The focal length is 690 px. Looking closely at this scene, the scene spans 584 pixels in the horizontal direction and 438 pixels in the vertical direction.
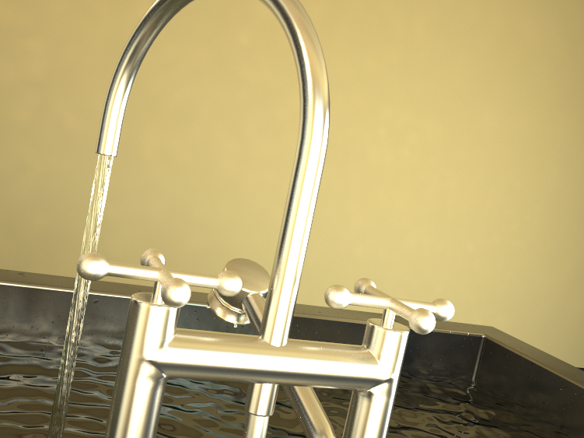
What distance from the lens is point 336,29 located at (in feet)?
12.9

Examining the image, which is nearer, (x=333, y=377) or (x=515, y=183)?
(x=333, y=377)

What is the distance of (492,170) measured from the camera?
4.45 m

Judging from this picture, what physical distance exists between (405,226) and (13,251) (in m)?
2.26

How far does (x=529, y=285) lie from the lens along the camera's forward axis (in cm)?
470

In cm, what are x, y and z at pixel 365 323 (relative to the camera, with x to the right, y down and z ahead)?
(16, 23, 154)

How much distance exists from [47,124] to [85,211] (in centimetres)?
48

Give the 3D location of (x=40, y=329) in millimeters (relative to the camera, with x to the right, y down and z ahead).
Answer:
(-472, 207, 1304)

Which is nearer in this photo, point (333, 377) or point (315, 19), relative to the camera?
point (333, 377)

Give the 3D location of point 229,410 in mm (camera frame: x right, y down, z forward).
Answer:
(-107, 325, 1178)

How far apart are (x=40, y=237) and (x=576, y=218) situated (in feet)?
11.4

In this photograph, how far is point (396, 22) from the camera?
4.06 meters

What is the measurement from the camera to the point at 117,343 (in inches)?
53.5

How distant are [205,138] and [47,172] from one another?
838 mm

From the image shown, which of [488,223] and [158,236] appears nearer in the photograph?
[158,236]

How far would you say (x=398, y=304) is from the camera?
470mm

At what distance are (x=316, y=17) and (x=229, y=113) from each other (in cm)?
74

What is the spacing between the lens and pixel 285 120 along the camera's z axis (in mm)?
3919

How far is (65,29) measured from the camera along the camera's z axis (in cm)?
345

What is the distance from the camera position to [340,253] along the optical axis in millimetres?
4169

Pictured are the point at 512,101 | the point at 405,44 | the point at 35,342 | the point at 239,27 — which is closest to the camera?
the point at 35,342

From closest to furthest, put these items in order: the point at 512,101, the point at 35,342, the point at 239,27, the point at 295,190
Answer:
the point at 295,190 < the point at 35,342 < the point at 239,27 < the point at 512,101

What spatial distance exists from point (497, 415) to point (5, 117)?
2.85m
